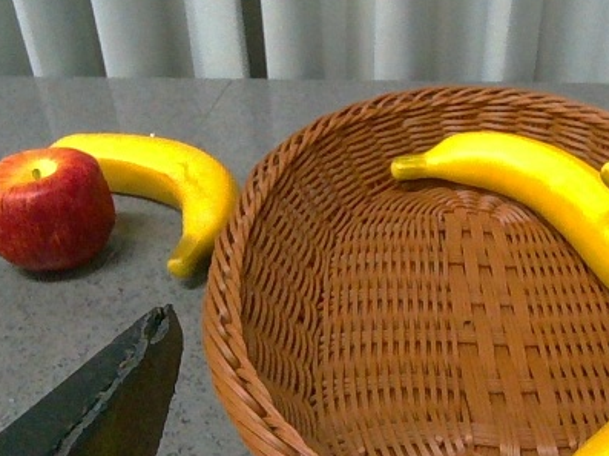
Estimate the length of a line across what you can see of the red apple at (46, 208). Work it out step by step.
Physical span ≈ 7.0 cm
Edge pixels: (41, 150), (53, 269)
Apparent span = √((53 - 41)² + (269 - 150)²) = 120 px
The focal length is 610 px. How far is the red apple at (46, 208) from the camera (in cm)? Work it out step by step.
Depth = focal length × physical span / apparent span = 610 × 7.0 / 120 = 35.6 cm
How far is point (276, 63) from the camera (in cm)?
64.5
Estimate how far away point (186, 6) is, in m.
0.64
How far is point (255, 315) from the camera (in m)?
0.26
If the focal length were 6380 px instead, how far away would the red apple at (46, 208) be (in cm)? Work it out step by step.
Depth = focal length × physical span / apparent span = 6380 × 7.0 / 120 = 372.2 cm
